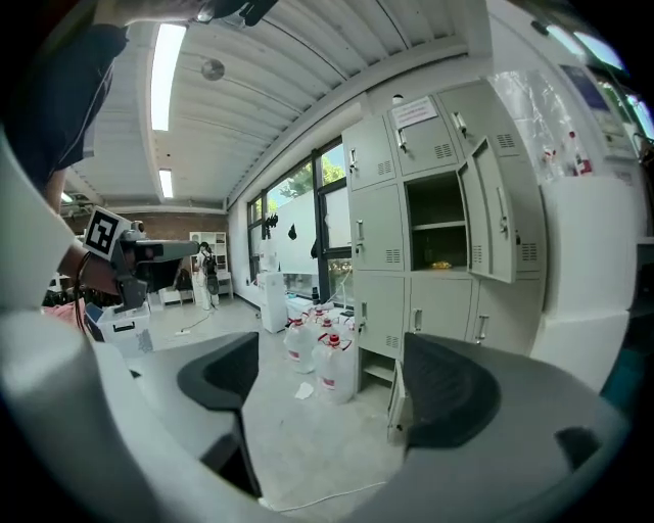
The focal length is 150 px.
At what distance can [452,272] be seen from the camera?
531mm

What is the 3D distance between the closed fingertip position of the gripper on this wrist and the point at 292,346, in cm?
131.5

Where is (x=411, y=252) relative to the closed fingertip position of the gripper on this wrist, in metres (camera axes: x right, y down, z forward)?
(0.393, -0.086, 0.544)

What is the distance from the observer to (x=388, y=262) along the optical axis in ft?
2.367

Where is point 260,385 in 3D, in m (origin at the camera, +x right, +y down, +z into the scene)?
(-0.557, 1.057, 1.033)

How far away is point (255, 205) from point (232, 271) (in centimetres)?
202.4

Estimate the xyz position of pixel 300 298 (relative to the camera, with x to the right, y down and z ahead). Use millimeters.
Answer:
(-389, 594, 2318)

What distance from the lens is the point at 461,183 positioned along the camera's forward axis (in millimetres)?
470

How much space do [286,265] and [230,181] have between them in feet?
7.986

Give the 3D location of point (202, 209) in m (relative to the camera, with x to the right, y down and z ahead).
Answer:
(-3.406, -1.390, 3.501)

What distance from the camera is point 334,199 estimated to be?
6.025 feet

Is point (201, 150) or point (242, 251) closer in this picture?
point (201, 150)

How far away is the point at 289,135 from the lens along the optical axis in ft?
5.695

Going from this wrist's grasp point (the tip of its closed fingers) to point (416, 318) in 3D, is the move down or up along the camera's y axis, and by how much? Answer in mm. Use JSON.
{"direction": "down", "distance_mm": 217}

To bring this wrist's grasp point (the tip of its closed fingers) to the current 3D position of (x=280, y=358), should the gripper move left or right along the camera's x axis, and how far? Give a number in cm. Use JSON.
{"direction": "left", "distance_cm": 47.8}

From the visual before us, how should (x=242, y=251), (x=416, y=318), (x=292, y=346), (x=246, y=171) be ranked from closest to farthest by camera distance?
(x=416, y=318), (x=292, y=346), (x=246, y=171), (x=242, y=251)

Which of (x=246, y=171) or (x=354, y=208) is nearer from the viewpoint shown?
(x=354, y=208)

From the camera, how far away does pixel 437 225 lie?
59.8cm

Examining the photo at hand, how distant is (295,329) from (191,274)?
12.606 feet

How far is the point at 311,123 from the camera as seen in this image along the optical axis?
60.08 inches

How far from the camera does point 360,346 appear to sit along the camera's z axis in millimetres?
857

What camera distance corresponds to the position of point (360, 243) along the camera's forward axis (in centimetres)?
81.7

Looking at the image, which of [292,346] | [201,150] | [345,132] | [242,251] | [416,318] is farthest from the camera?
[242,251]

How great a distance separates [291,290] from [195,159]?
9.642 feet

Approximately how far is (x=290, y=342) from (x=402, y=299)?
989 mm

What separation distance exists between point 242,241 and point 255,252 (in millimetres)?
500

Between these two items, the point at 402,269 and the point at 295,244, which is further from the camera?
the point at 295,244
